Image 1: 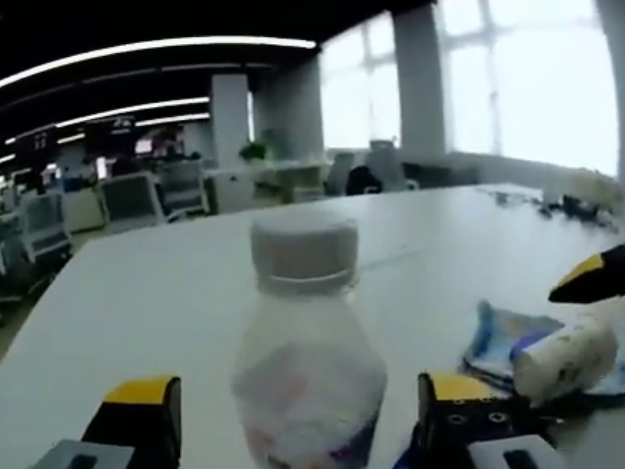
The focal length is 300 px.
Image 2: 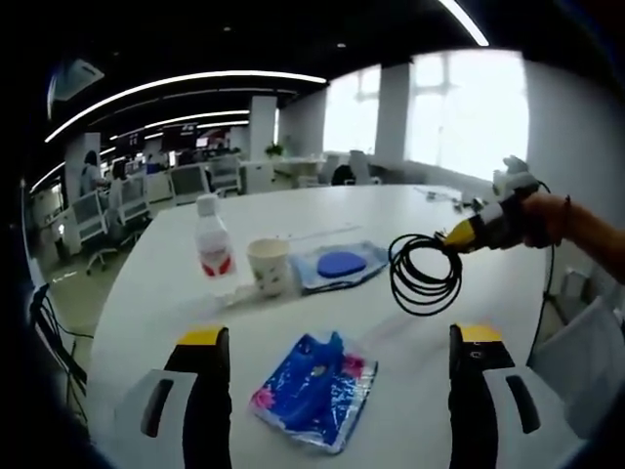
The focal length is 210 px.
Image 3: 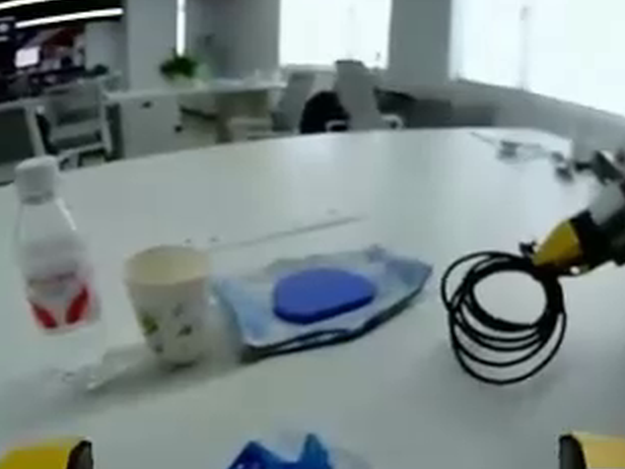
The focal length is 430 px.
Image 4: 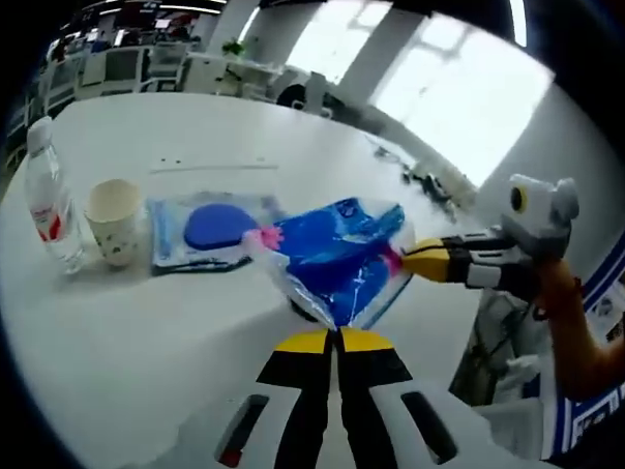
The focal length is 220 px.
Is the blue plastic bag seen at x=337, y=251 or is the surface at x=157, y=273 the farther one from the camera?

The surface at x=157, y=273 is deeper.

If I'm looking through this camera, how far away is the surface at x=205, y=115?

About 1.8 feet from the camera.

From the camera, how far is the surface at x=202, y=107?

Depth: 1.9 feet.

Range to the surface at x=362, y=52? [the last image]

I'd say 7.4 feet.

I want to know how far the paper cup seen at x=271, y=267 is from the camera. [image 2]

Approximately 1.0 feet.

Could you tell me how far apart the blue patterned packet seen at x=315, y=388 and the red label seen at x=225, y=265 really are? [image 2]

Around 0.7 feet, point to point.

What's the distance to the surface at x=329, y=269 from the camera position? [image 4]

Its depth is about 0.5 feet.

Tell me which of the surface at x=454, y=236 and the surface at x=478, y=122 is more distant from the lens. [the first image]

It would be the surface at x=478, y=122.

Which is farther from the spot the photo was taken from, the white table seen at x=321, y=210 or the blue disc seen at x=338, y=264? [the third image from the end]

Farther: the white table

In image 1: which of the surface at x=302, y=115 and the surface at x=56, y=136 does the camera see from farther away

The more distant is the surface at x=302, y=115.

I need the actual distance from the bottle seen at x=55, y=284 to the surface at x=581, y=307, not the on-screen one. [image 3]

I'd say 1.7 feet.

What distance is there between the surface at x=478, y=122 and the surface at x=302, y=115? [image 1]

Best guess: 11.2 feet.

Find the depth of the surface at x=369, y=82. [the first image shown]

I'd say 11.6 feet.

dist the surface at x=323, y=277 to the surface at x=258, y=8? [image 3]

About 16.9 feet, straight-line.

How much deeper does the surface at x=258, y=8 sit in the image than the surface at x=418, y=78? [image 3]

My estimate is 5.5 feet.

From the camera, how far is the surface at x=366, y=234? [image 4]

Looks like 0.6 feet.

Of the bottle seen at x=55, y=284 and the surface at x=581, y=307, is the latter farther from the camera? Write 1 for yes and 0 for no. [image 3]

1

